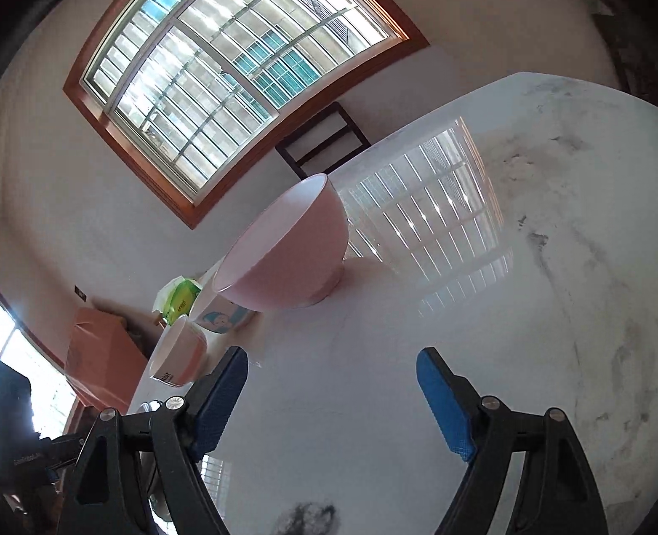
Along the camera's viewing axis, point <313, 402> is 16.6 cm out.
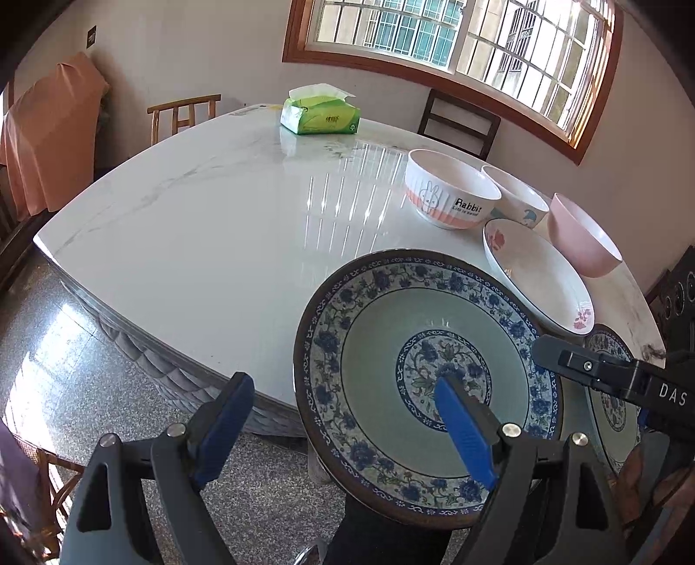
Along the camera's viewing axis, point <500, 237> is 27.6 cm out.
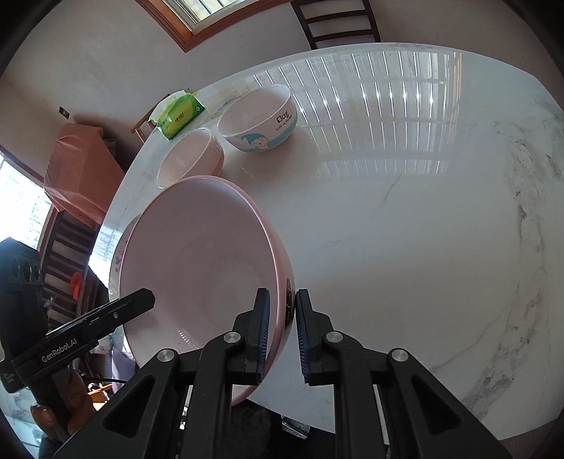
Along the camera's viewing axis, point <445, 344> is 12.4 cm out.
